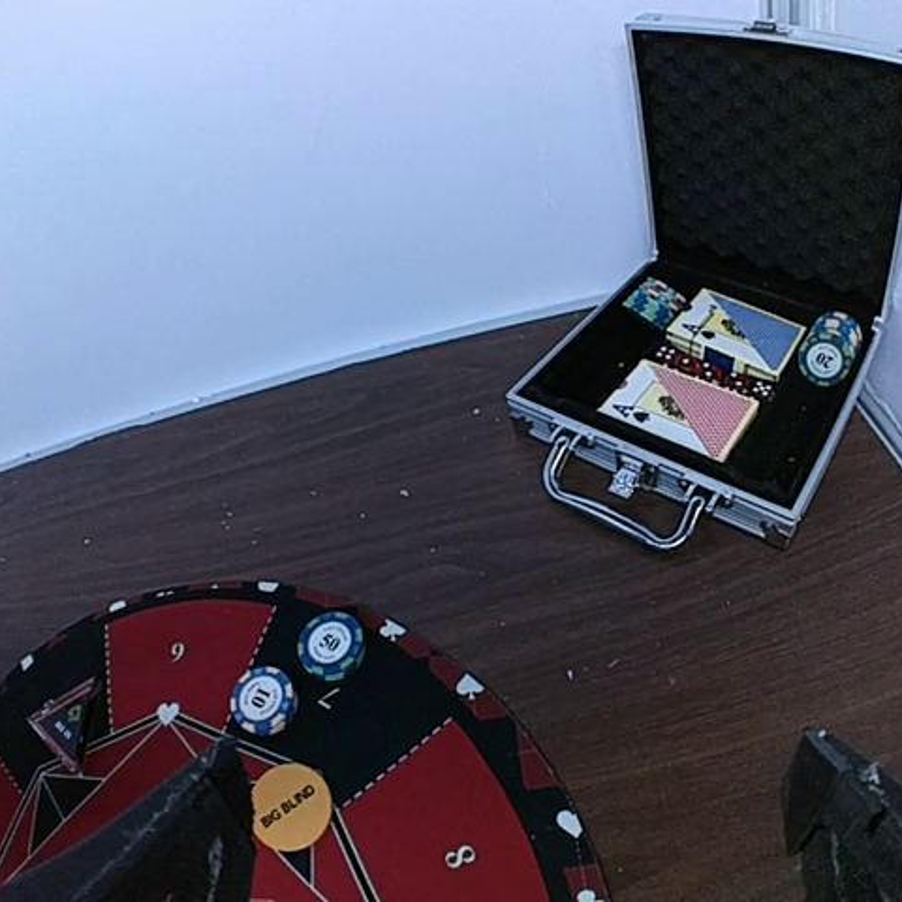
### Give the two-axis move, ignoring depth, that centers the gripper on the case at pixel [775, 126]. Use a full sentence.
The sideways and vertical offset from the gripper's axis to the case is 17.7 centimetres right and 13.7 centimetres up.

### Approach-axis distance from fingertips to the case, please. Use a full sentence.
The gripper's remaining advance to be level with the case is 37.2 centimetres.

